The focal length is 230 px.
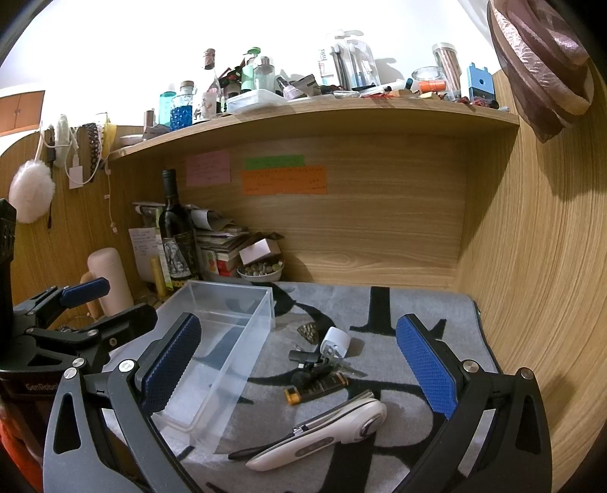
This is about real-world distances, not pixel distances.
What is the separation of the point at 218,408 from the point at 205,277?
35.3 centimetres

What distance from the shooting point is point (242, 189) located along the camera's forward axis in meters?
0.554

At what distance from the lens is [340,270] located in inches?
21.70

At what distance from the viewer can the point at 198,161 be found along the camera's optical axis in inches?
22.05

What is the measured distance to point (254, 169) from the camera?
52.8 centimetres

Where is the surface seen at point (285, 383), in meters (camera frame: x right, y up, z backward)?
(-0.016, -0.173, -0.274)

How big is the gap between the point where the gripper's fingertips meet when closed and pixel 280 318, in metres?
0.300

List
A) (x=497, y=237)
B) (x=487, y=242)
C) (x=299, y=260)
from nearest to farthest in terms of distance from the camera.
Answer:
(x=497, y=237), (x=487, y=242), (x=299, y=260)

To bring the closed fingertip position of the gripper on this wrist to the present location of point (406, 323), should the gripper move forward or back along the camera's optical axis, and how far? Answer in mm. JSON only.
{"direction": "back", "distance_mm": 35}

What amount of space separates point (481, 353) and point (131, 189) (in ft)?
2.667

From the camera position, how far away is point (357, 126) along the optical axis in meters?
0.350

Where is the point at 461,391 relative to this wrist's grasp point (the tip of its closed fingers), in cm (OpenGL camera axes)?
(5.2, -0.9, 7.7)

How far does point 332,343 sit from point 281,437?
15.0 cm

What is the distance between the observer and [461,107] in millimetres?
196

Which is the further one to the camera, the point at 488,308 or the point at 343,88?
the point at 343,88

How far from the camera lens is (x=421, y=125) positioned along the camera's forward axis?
30.4 centimetres

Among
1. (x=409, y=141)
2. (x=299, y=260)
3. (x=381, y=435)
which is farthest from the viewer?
(x=299, y=260)

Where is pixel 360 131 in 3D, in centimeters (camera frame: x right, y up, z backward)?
(12.3, 23.3, -40.0)

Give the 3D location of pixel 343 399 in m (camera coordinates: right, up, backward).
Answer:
(0.057, -0.181, -0.243)

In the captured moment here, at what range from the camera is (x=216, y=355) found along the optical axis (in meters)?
0.322

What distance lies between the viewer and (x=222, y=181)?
561 millimetres

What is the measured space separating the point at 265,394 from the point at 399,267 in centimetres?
40.1

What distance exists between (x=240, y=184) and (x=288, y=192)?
0.413 feet

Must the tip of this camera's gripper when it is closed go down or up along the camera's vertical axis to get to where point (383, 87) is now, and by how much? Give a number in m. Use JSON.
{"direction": "up", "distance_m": 0.257}

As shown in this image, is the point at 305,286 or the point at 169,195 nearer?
the point at 169,195

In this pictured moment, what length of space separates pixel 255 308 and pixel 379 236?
30.8 cm
